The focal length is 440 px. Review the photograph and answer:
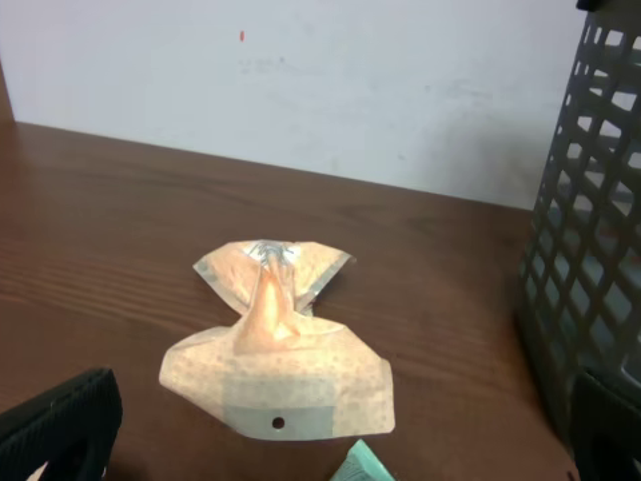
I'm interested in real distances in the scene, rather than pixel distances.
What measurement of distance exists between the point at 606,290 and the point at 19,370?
36.4 centimetres

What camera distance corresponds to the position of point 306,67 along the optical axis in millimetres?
552

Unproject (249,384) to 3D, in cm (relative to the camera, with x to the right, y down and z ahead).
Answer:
(-4.2, 8.5, 25.6)

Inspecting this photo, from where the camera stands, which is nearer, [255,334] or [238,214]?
[255,334]

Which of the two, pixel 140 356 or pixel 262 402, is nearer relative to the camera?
pixel 262 402

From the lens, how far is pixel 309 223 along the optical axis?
49.5 centimetres

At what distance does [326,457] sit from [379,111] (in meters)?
0.434

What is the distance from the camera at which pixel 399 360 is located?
13.13 inches

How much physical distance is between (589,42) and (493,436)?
0.269 m

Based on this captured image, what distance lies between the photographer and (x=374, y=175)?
60.9 cm

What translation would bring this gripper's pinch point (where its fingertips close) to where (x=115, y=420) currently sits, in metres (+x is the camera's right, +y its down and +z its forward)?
(-0.041, 0.002, -0.009)

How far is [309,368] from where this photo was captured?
0.869 feet

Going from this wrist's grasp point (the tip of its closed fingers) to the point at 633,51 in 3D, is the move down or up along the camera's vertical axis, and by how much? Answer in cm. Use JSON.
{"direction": "up", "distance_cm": 13.7}

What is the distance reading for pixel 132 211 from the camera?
0.472 meters

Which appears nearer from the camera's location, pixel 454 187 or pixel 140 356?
pixel 140 356

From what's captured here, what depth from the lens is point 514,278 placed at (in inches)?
17.64

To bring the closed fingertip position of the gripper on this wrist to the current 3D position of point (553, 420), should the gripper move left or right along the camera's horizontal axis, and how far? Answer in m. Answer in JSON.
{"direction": "right", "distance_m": 0.046}

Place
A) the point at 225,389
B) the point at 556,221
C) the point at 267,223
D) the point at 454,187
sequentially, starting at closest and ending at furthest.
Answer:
the point at 225,389 → the point at 556,221 → the point at 267,223 → the point at 454,187

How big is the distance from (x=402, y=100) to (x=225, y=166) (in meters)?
0.254

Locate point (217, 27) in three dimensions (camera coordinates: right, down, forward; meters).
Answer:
(-0.130, -0.269, 0.546)

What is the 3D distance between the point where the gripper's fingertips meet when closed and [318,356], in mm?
179

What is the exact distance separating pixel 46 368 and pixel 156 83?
0.429 meters

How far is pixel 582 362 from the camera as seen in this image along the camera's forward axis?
0.818ft

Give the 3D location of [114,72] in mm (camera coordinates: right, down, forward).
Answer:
(-283, -230, 595)

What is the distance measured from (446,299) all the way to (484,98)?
281 mm

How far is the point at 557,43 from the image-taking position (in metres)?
0.494

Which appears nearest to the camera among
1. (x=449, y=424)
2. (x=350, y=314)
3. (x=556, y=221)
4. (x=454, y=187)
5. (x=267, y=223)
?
(x=449, y=424)
